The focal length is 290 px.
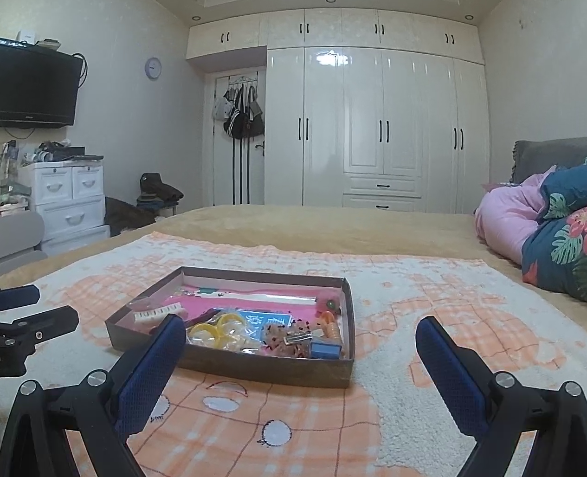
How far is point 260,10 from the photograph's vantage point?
240.8 cm

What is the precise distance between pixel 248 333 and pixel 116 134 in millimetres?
2356

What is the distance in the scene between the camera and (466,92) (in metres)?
2.275

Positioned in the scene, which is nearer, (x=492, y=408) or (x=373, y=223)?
(x=492, y=408)

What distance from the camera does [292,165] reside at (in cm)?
278.6

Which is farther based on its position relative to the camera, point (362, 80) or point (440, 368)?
point (362, 80)

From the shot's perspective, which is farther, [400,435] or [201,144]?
[201,144]

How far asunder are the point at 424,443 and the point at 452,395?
0.165m

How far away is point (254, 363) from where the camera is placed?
0.870 feet

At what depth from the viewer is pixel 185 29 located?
8.273 ft

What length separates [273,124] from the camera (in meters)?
2.728

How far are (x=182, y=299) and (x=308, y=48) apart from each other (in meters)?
2.926

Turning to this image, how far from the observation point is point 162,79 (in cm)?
238.2

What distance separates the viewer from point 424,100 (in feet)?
7.858

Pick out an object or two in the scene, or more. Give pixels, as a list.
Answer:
- wall TV [30,83]

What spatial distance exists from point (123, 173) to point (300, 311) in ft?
7.669

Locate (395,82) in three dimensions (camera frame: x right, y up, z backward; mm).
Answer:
(1005, 1559, -2415)

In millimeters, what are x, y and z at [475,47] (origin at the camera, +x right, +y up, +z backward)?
(1977, 2109, -2117)
